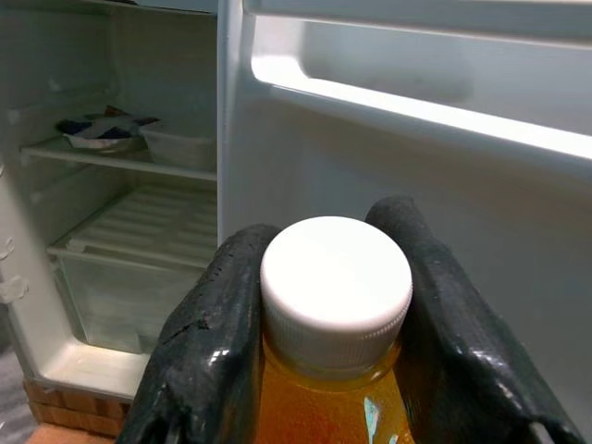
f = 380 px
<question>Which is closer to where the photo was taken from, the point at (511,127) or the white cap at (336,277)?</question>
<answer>the white cap at (336,277)</answer>
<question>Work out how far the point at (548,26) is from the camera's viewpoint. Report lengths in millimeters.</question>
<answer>approx. 132 millimeters</answer>
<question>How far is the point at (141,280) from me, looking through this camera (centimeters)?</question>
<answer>approx. 64.1 centimeters</answer>
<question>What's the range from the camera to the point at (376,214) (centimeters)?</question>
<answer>approx. 9.5 centimeters</answer>
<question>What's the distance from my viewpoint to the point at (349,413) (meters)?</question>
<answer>approx. 0.077 meters</answer>
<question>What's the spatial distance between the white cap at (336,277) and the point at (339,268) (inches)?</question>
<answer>approx. 0.1 inches</answer>
